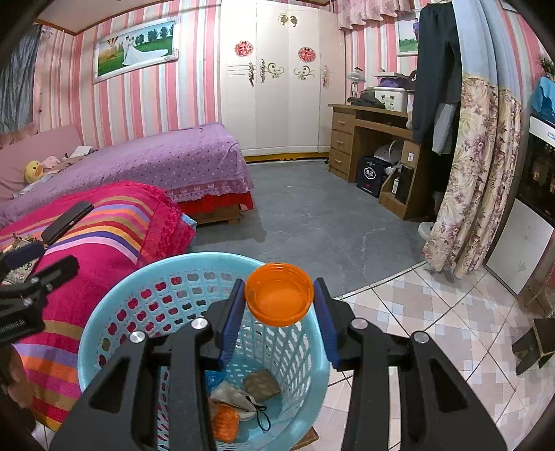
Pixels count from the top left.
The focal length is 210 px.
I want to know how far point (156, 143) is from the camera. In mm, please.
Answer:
1260
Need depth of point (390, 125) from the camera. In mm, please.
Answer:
1259
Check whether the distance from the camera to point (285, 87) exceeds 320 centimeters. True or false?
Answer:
False
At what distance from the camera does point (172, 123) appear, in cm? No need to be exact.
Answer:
240
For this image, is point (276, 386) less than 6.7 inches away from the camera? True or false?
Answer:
False
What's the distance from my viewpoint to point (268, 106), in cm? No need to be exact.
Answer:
215
